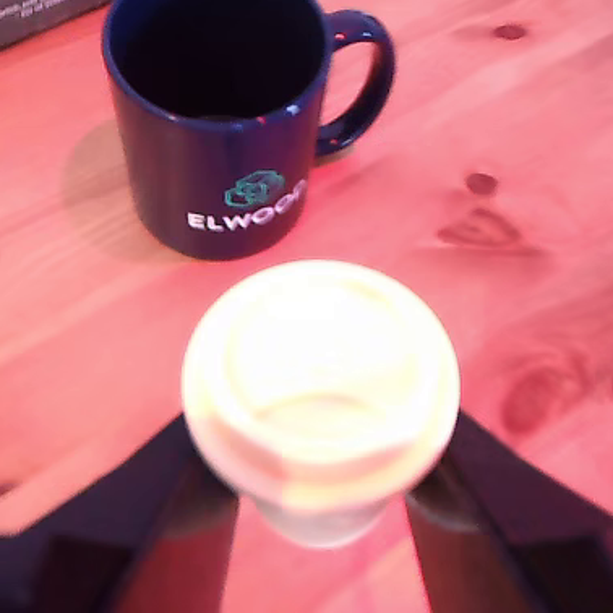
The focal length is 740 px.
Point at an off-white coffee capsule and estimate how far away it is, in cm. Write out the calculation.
Position in the image: (321, 378)
Edge pixels: (225, 293), (414, 482)
Apparent size = √((414 - 225)² + (482 - 293)²) = 267 px
Real size ≈ 3.4 cm
Distance = focal length · real size / apparent size = 740 · 3.4 / 267 = 9.4 cm
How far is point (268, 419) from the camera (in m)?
0.090
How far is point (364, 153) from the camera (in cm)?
35.9
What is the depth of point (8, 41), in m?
0.370
